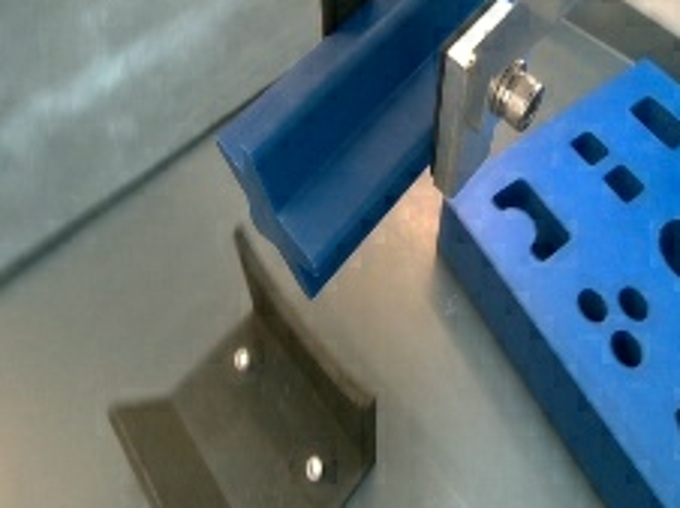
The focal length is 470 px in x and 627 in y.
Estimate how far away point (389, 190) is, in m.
0.121
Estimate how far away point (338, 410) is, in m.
0.281
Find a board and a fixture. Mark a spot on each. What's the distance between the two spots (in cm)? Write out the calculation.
Board: at (648, 293), depth: about 29.6 cm
Fixture: at (257, 428), depth: about 29.7 cm
Difference across the image: about 25.7 cm
Depth difference = 29.7 - 29.6 = 0.1 cm
Total distance = sqrt(difference across the image^2 + depth difference^2) = sqrt(25.7^2 + 0.1^2) = 25.7 cm
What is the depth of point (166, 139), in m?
0.417
